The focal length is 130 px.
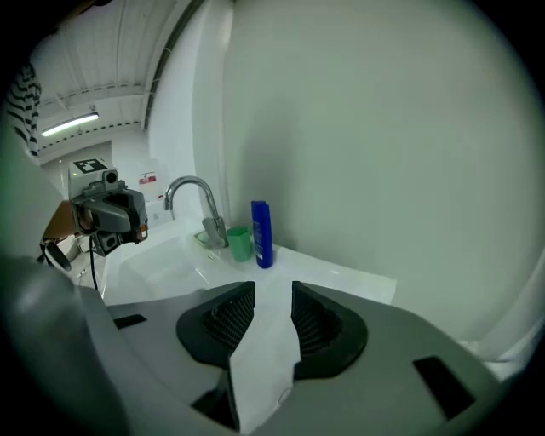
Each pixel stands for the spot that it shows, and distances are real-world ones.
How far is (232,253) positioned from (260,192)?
287mm

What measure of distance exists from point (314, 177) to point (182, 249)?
671 millimetres

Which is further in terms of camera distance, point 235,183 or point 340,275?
point 235,183

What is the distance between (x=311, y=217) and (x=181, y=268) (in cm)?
60.0

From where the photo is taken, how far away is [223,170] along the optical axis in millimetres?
641

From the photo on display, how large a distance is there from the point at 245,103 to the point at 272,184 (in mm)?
384

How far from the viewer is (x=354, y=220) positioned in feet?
1.131

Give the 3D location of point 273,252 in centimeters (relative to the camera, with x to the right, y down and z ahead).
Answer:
(0.4, 9.7, 34.6)

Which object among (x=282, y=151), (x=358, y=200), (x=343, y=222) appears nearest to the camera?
(x=358, y=200)

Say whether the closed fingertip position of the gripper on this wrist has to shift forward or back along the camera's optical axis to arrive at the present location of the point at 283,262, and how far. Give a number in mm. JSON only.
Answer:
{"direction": "forward", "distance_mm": 226}

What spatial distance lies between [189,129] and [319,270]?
2.520 feet

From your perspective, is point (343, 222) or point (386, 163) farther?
point (343, 222)

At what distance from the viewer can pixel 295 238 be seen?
1.635 feet

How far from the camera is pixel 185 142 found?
21.43 inches

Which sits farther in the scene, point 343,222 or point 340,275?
point 343,222

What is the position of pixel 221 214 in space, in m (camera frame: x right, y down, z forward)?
(-0.287, -0.017, 0.700)

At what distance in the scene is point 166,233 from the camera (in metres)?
0.561

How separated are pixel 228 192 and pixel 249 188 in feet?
0.557

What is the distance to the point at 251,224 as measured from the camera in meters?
0.636

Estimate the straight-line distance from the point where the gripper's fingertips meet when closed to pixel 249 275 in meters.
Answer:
0.239

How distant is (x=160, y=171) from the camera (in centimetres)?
105.8

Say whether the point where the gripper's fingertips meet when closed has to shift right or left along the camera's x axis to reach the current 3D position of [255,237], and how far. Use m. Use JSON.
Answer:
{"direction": "left", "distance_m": 0.035}

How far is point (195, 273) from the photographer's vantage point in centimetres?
47.4

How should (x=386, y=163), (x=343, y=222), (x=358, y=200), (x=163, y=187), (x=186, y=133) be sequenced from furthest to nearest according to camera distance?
(x=163, y=187) → (x=186, y=133) → (x=343, y=222) → (x=358, y=200) → (x=386, y=163)

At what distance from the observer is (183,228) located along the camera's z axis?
607 mm

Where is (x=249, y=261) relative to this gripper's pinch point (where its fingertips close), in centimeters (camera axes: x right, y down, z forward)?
(-6.1, 7.4, 25.0)

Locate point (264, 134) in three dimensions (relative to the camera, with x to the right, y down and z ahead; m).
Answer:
(-0.031, -0.316, 0.439)
